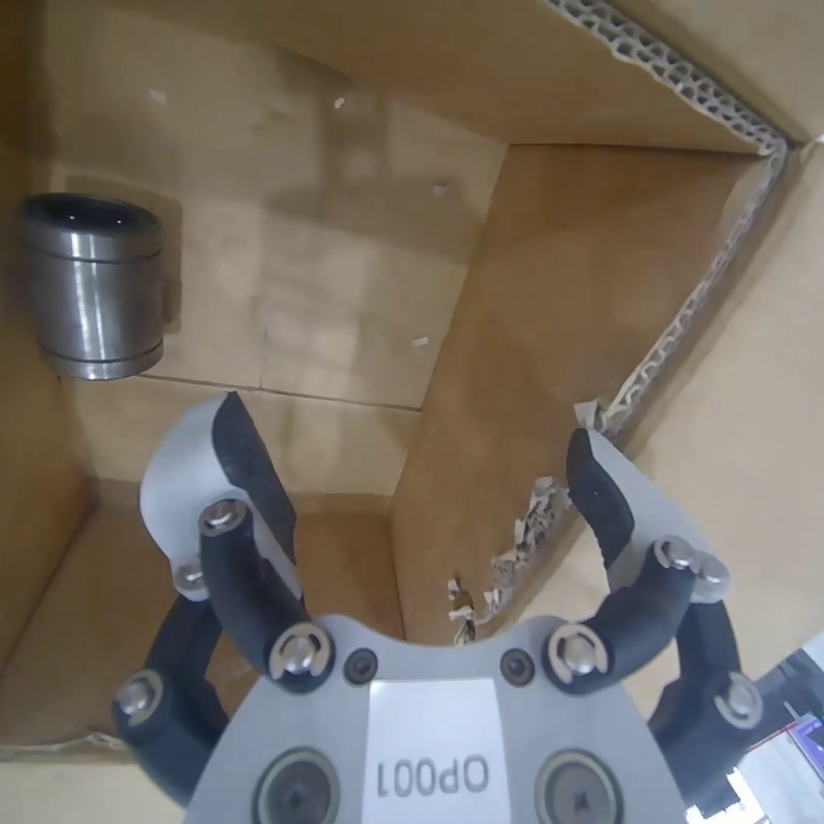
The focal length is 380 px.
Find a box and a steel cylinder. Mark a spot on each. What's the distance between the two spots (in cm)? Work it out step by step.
Box: at (520, 274), depth ≈ 17.8 cm
Steel cylinder: at (94, 285), depth ≈ 14.4 cm
Difference in the image plane ≈ 18.0 cm
Depth difference = 17.8 - 14.4 = 3.4 cm
Distance = sqrt(difference in the image plane^2 + depth difference^2) = sqrt(18.0^2 + 3.4^2) = 18.3 cm
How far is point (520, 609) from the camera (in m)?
0.154
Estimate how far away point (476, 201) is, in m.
0.206
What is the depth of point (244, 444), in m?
0.104
